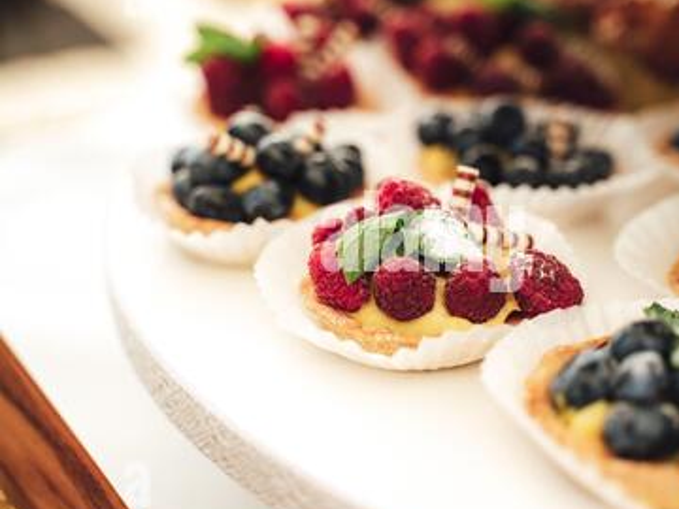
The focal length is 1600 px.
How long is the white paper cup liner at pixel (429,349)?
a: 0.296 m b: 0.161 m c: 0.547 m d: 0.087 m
d
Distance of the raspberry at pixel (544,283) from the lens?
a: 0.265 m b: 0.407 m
b
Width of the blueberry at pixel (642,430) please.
0.016 m
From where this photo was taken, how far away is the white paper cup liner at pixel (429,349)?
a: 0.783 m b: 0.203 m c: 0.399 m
c
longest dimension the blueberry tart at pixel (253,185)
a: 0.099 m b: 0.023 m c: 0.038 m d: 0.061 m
d
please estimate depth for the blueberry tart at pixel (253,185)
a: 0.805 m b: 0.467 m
b
